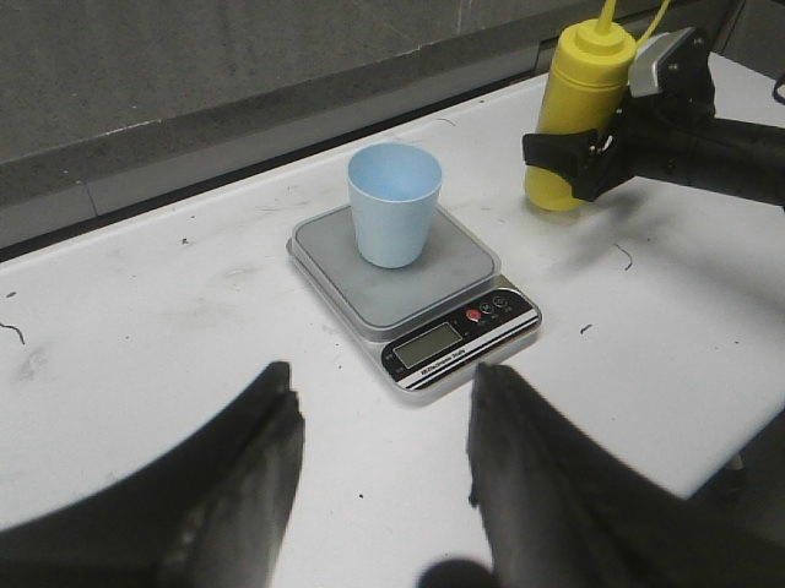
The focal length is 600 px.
Prompt: From this view, does the cup appear narrower than 10 cm?
A) Yes
B) No
Response: A

Prompt: which direction does the cup need to be dragged to reach the bottle, right or left?
A) right
B) left
Response: A

Prompt: Which direction in the image, down or up, should the scale at (432, 317) be moved toward the cup?
A) down
B) up
Response: B

Prompt: which way does the scale at (432, 317) need to move to get to the bottle? left or right?
A) left
B) right
Response: B

